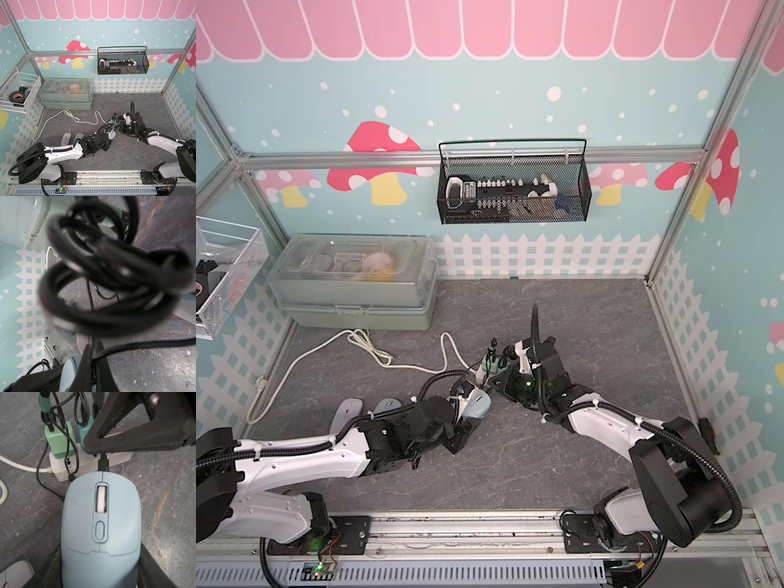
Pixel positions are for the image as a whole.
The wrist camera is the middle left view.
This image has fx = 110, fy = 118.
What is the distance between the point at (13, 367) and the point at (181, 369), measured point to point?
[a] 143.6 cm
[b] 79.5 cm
b
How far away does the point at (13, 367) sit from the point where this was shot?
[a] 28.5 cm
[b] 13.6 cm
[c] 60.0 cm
c
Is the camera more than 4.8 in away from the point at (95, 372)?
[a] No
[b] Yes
a
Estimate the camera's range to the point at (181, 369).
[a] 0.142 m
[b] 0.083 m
a
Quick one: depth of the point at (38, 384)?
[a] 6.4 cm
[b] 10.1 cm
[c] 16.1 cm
c
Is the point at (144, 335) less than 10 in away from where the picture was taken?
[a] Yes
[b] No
a
